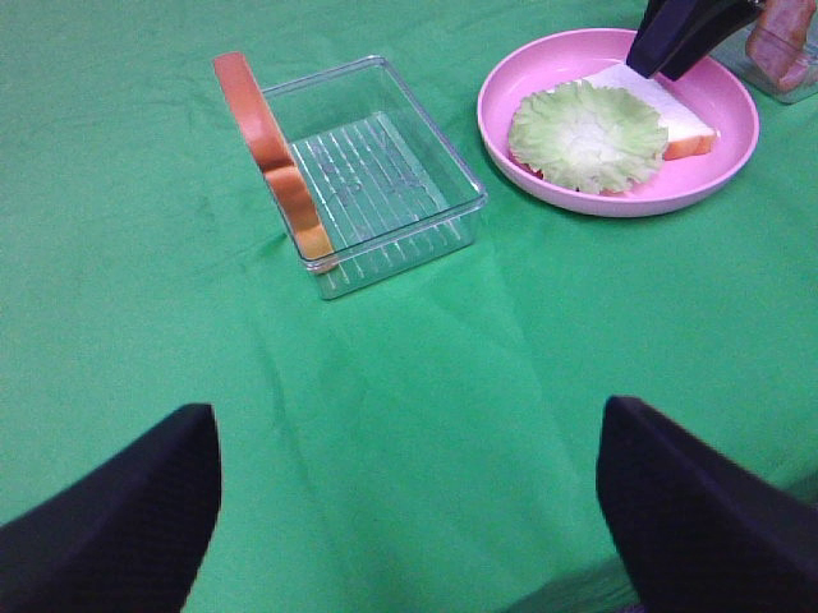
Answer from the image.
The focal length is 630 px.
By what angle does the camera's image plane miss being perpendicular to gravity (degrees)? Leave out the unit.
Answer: 35
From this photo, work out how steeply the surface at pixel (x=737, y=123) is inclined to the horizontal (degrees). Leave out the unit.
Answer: 46
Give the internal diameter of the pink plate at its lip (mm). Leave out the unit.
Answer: 202
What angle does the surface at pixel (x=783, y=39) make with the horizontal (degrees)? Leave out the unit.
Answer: 82
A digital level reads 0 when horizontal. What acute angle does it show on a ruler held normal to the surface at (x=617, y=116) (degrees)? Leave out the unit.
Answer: 67
